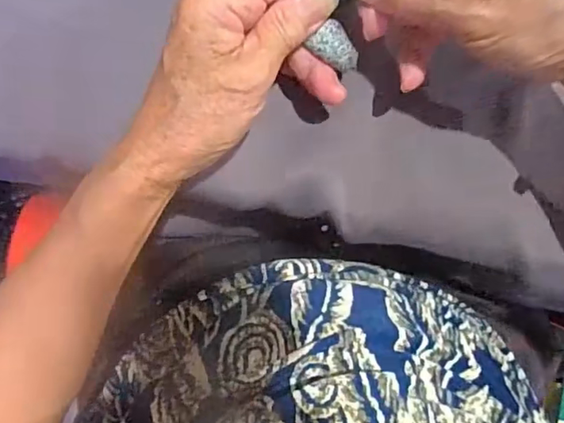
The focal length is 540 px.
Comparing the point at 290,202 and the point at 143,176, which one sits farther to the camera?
the point at 290,202

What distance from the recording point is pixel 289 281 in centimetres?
34.0

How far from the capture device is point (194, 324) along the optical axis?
13.14 inches

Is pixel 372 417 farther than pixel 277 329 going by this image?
No

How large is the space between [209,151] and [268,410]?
0.416 feet

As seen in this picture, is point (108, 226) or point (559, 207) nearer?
point (108, 226)

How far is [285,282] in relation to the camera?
339mm

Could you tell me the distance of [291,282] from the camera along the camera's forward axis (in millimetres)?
339

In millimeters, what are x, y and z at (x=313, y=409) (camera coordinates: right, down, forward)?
(14, 95, 259)

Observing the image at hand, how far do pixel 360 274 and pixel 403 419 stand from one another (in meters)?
0.104

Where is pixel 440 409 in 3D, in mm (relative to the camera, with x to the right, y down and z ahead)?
(76, 97, 269)

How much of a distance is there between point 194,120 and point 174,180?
0.109 ft

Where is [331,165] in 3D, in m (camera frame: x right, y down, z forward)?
(0.027, -0.026, 0.312)

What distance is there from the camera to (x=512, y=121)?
0.325 m

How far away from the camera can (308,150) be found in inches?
12.18

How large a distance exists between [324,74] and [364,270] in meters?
0.133

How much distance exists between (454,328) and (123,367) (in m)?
0.208

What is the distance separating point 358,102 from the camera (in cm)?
31.3

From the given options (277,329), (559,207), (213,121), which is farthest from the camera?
(559,207)

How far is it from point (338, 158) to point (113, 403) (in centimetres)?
20.4

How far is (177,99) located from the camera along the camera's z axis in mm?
244

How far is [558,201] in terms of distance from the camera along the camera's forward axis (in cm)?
33.6

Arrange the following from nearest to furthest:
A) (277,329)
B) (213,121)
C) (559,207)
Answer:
(213,121), (277,329), (559,207)
